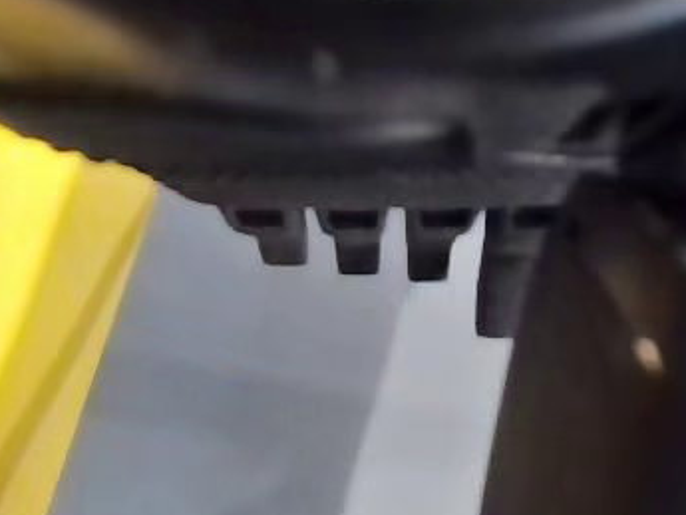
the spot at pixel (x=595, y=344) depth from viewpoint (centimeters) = 5
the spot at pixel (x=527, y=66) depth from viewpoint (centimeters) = 5
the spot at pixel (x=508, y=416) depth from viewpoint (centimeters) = 6
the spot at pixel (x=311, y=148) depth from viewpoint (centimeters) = 6
